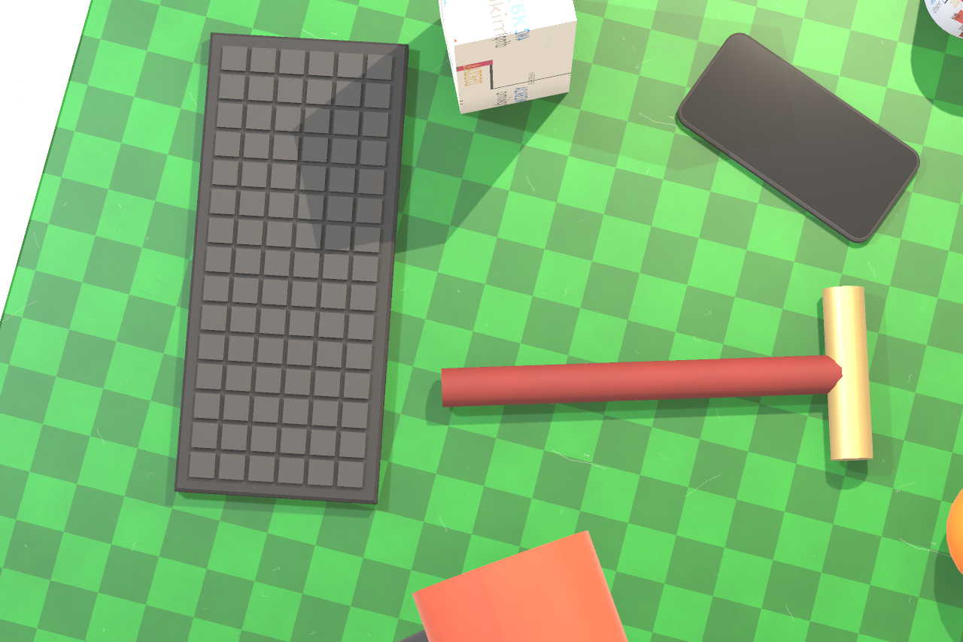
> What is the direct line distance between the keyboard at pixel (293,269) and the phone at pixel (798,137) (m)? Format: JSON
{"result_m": 0.3}
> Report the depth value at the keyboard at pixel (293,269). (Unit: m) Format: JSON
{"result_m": 1.5}
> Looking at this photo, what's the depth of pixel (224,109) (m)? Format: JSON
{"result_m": 1.5}
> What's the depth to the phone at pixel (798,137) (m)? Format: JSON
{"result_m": 1.5}
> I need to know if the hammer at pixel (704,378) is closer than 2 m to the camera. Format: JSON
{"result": true}
